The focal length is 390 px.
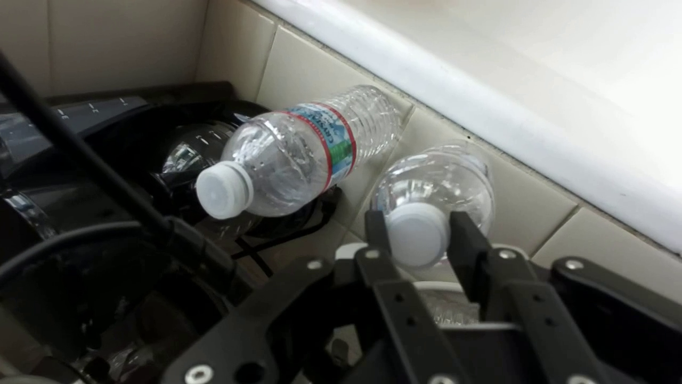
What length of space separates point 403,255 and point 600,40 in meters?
0.448

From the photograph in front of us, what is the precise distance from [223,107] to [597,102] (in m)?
0.412

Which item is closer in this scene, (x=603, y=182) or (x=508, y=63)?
(x=603, y=182)

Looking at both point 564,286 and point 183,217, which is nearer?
point 564,286

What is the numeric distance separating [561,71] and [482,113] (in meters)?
0.242

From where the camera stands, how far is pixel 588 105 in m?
0.410

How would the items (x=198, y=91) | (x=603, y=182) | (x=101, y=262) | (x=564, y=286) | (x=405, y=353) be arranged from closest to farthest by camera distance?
(x=405, y=353), (x=564, y=286), (x=101, y=262), (x=603, y=182), (x=198, y=91)

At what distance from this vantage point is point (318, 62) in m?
0.368

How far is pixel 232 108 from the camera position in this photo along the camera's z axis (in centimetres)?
39.6

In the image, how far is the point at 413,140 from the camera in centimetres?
35.2

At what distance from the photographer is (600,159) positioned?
0.292 metres

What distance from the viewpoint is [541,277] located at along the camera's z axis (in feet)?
0.401

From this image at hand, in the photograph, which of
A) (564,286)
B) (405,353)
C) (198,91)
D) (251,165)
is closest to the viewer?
(405,353)

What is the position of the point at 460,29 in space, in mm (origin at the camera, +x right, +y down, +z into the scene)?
(139, -195, 467)

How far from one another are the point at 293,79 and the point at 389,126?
0.393 feet

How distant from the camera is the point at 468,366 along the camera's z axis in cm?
8.3

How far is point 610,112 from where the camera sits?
42.9 centimetres

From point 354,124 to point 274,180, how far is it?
0.086 meters

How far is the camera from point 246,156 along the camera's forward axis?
217 mm

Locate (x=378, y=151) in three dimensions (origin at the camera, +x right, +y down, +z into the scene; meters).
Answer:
(0.029, -0.035, 0.326)

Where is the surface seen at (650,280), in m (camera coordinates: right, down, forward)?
(0.236, 0.068, 0.301)

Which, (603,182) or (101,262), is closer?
(101,262)

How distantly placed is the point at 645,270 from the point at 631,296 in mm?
251
